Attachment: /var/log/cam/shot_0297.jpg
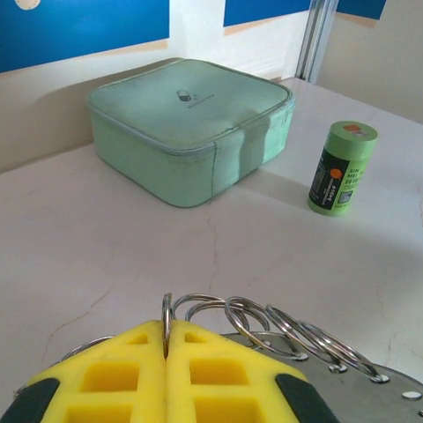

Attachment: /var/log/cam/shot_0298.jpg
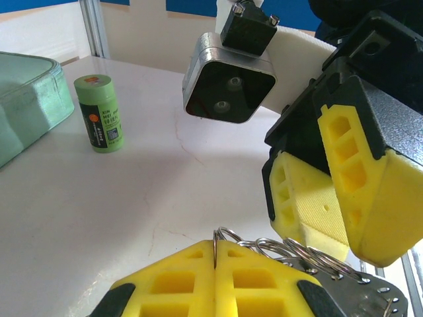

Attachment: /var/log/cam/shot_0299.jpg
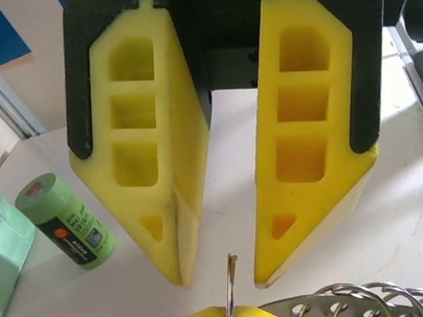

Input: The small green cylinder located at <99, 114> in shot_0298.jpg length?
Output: 114 millimetres
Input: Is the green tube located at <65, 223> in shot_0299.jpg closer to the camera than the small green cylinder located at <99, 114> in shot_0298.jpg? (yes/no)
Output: no
